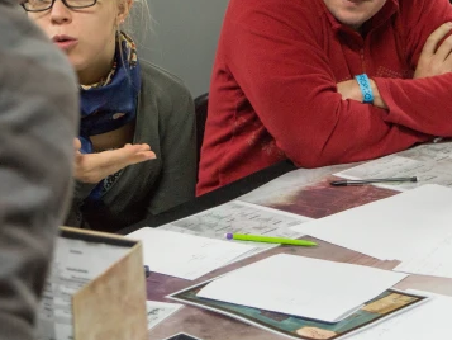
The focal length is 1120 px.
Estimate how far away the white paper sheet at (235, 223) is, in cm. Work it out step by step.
Edges: (164, 225), (308, 220)
Physical size parallel to the image plane ≈ 23.5 cm
Apparent size = √((308 − 164)² + (225 − 220)²) = 144 px
Distance from the camera = focal length × physical size ÷ apparent size = 1120 × 23.5 ÷ 144 = 182.8 cm
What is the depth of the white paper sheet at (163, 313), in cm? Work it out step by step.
Edges: (148, 328), (182, 305)
Physical size parallel to the image plane ≈ 5.4 cm
Apparent size = √((182 − 148)² + (328 − 305)²) = 41 px
Distance from the camera = focal length × physical size ÷ apparent size = 1120 × 5.4 ÷ 41 = 147.5 cm
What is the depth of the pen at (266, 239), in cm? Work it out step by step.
Edges: (226, 235), (316, 244)
Physical size parallel to the image plane ≈ 13.8 cm
Apparent size = √((316 − 226)² + (244 − 235)²) = 90 px
Distance from the camera = focal length × physical size ÷ apparent size = 1120 × 13.8 ÷ 90 = 171.7 cm
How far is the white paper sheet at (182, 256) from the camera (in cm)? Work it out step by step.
Edges: (125, 236), (245, 256)
Physical size parallel to the image plane ≈ 18.2 cm
Apparent size = √((245 − 125)² + (256 − 236)²) = 122 px
Distance from the camera = focal length × physical size ÷ apparent size = 1120 × 18.2 ÷ 122 = 167.1 cm
